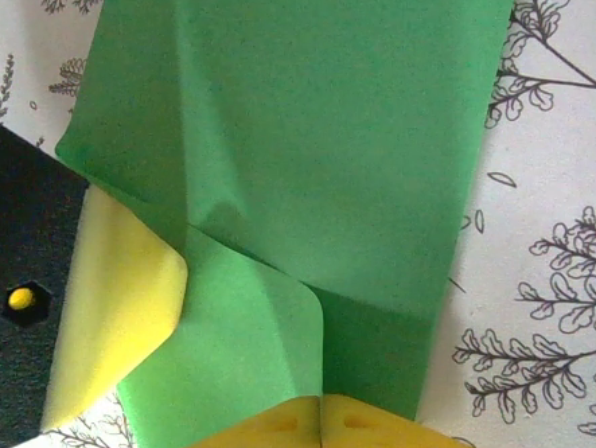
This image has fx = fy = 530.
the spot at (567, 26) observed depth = 8.7 cm
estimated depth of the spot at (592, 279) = 8.1 cm
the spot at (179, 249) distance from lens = 11.2 cm
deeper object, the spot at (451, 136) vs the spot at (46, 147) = The spot at (46, 147)
